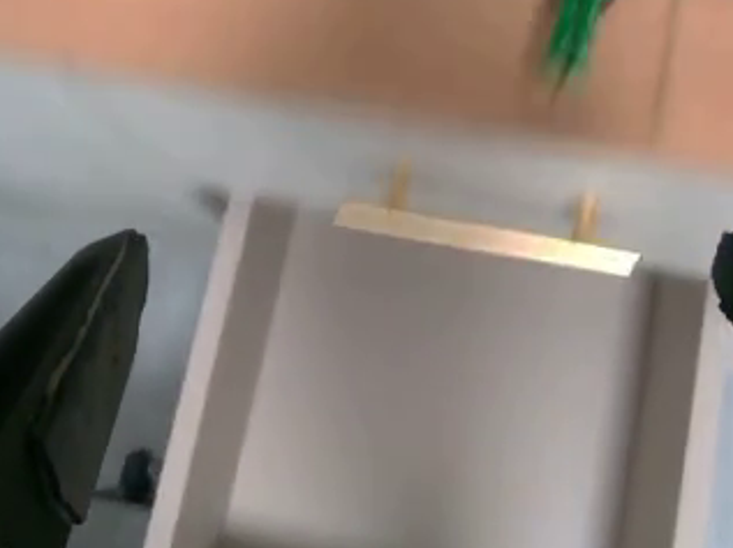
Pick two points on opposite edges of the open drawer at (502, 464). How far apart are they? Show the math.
Actual span ≈ 36.3 cm
Edges: (172, 429), (707, 486)
Span in pixels = √((707 − 172)² + (486 − 429)²) = 538 px
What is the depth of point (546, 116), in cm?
26.6
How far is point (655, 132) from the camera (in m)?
0.263
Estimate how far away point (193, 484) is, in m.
0.517
